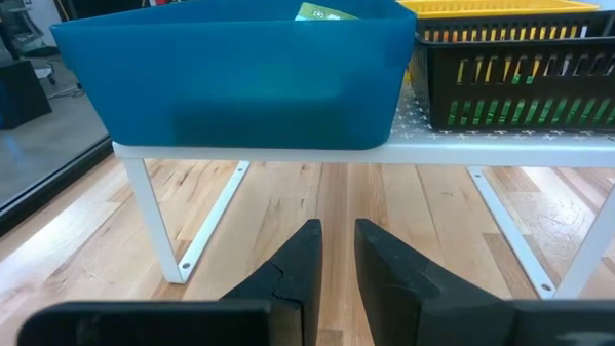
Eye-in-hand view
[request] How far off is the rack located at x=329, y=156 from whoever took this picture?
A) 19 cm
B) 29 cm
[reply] A
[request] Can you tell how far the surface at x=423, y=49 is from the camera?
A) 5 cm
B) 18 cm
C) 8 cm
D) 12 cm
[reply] B
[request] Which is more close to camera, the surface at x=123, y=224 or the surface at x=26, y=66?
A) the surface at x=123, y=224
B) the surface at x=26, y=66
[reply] A
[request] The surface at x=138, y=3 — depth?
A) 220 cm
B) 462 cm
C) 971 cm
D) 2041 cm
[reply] B
